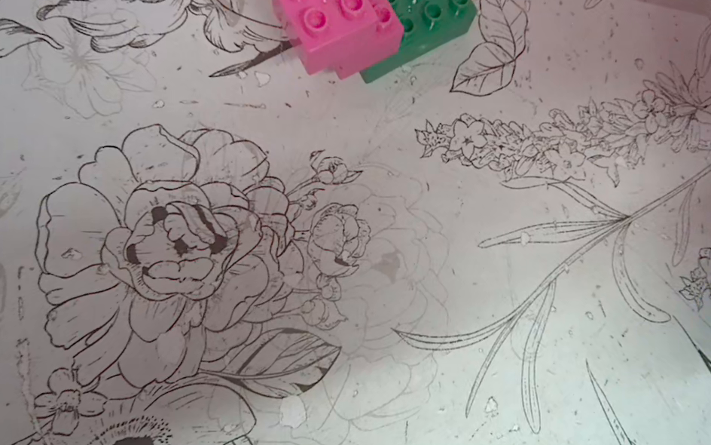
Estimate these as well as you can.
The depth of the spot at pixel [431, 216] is 24 cm.
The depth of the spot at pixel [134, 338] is 23 cm.
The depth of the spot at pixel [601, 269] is 24 cm.
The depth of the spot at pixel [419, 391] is 23 cm.
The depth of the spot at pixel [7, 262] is 23 cm.
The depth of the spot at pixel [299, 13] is 19 cm.
